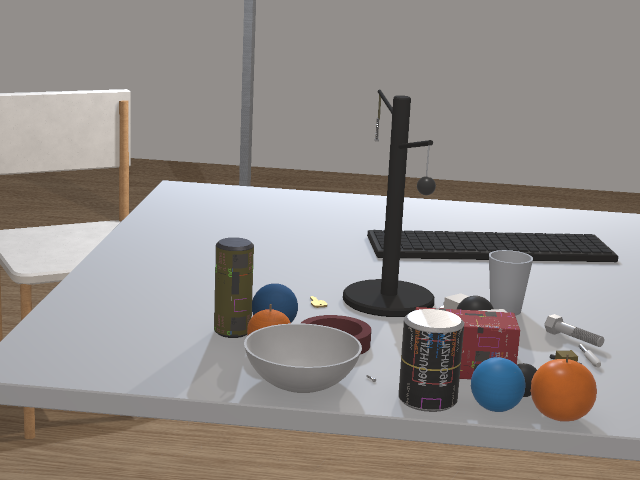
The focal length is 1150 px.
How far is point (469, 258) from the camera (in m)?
2.017
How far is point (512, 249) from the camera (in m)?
2.032
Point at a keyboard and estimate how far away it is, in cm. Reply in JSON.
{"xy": [496, 241], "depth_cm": 207.6}
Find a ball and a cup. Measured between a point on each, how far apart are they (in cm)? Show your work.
Ball: pixel (277, 300), depth ~ 161.3 cm
Cup: pixel (508, 279), depth ~ 172.7 cm
Offset across the image ~ 34.4 cm
Depth offset = 172.7 - 161.3 = 11.4 cm
Straight-line distance = sqrt(offset across the image**2 + depth offset**2) = sqrt(34.4**2 + 11.4**2) = 36.2 cm
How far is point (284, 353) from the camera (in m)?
1.517
